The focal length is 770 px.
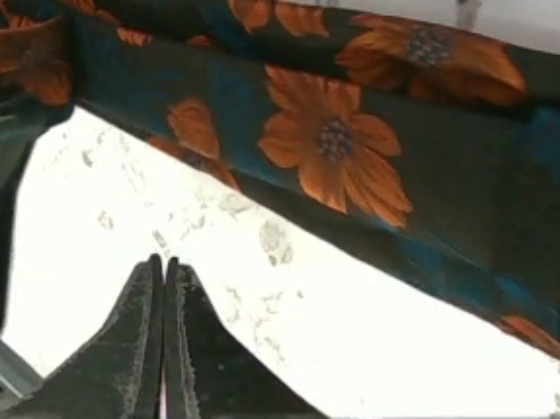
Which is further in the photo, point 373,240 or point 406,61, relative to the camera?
point 373,240

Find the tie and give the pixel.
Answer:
[336, 135]

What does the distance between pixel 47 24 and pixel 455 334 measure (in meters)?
0.143

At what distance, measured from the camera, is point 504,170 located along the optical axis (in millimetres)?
141

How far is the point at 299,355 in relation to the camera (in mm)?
236

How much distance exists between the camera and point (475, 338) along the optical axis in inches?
7.29

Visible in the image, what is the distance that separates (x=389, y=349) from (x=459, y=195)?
0.070 m

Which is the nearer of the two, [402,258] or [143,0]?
[402,258]

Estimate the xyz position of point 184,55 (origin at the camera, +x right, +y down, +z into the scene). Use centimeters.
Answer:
(-2.5, -4.0, 19.5)

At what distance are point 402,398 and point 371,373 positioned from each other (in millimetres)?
10

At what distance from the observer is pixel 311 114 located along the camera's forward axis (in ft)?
0.564

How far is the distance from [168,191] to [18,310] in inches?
7.49

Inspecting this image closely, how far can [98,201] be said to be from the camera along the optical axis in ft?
0.935

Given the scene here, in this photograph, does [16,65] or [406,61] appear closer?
[406,61]

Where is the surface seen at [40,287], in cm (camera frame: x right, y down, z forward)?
(-11.7, 3.8, 36.2)

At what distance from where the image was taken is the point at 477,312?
0.168 m

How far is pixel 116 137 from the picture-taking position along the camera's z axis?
0.259m

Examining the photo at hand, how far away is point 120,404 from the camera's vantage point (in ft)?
0.264
